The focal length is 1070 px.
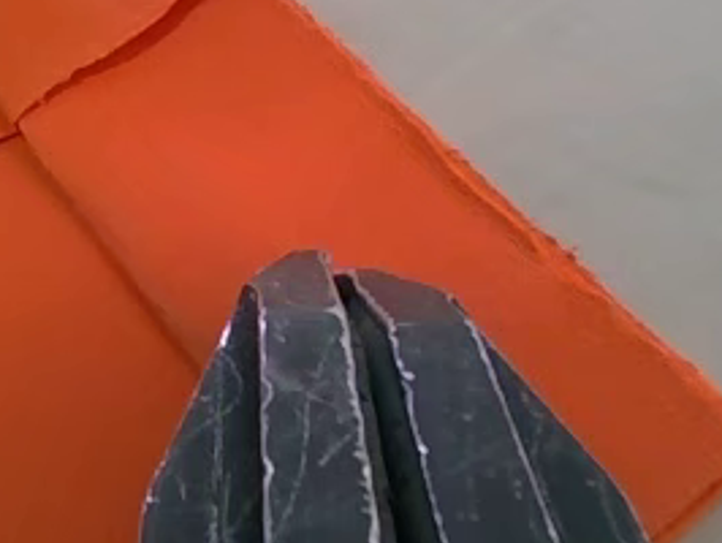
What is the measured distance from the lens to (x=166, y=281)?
0.12m

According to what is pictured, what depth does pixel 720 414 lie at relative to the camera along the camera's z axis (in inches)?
4.42

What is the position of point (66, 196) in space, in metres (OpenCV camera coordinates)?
(-0.036, -0.009, 0.127)

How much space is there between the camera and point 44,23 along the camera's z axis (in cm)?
14.0

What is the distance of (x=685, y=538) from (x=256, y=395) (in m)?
0.05

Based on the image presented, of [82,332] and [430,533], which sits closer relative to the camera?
[430,533]

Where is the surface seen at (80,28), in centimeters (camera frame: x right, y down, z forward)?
(-3.8, -3.3, 13.9)

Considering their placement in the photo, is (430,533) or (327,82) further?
(327,82)

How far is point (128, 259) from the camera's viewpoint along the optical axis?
11.9cm

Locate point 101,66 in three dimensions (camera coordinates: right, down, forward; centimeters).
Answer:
(-3.4, -2.7, 13.6)

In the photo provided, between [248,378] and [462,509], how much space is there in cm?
1.8

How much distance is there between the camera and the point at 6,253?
12.3cm

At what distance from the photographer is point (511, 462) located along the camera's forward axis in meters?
0.07

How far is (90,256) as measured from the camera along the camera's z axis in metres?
0.12

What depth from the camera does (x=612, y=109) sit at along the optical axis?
0.439ft

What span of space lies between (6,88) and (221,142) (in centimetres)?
3.0

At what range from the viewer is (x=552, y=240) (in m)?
0.12

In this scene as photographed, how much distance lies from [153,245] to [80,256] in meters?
0.01
